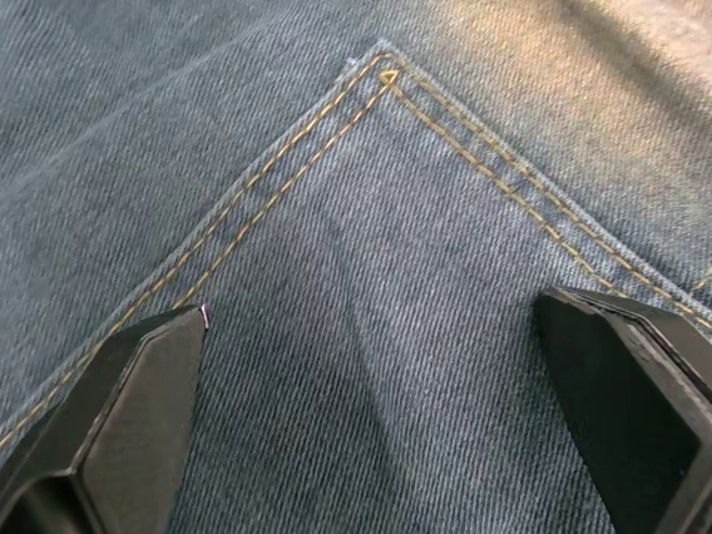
The depth of pixel (594, 59) is 0.119m.
Looking at pixel (124, 377) and pixel (281, 60), the one further back is pixel (281, 60).
The 3D distance between pixel (594, 59) and pixel (77, 178) comes to 0.126m.
From pixel (36, 399) to pixel (124, 377) it is 0.045m.
Pixel (36, 399) has a depth from the camera of 0.098m.
From where the picture was taken, pixel (77, 178) is about 0.112m away.
